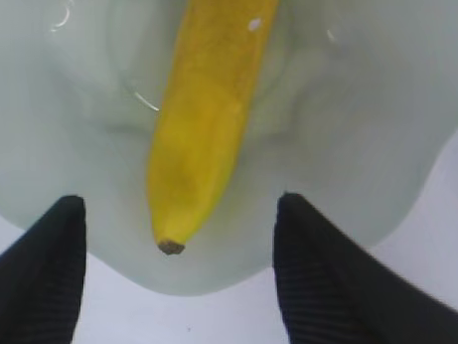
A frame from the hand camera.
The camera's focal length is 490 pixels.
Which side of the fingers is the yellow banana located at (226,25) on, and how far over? 1.9 cm right
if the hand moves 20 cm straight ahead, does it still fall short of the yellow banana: No
